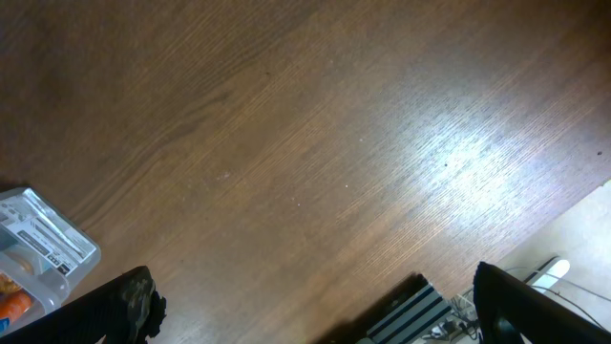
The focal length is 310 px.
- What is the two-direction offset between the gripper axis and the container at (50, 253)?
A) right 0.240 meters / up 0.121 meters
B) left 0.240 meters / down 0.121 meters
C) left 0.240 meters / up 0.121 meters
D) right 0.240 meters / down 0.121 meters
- B)
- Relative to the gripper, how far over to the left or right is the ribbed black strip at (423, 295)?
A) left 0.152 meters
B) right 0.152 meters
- B)
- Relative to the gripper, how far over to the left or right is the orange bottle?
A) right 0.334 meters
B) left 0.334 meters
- B)
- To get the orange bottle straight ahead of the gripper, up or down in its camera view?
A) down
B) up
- A)
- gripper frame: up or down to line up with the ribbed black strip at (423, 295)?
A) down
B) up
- A)
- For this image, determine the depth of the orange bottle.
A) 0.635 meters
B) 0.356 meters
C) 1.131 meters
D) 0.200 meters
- B)
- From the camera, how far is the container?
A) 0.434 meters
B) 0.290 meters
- B)
